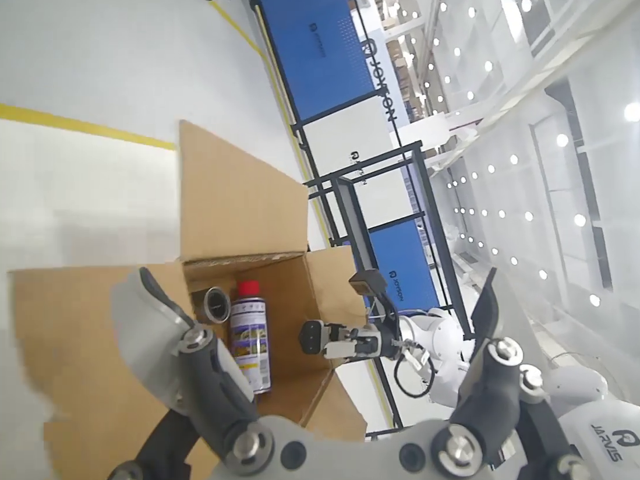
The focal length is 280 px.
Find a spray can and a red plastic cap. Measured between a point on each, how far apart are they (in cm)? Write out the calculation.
Spray can: pixel (249, 345), depth ~ 46.4 cm
Red plastic cap: pixel (249, 287), depth ~ 51.3 cm
Offset across the image ~ 9.4 cm
Depth offset = 51.3 - 46.4 = 4.9 cm
Straight-line distance = sqrt(offset across the image**2 + depth offset**2) = sqrt(9.4**2 + 4.9**2) = 10.6 cm
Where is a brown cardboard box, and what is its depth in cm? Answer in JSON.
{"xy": [244, 215], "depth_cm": 30.3}
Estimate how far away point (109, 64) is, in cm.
107.1
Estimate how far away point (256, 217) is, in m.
0.330
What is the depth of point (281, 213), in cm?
40.0
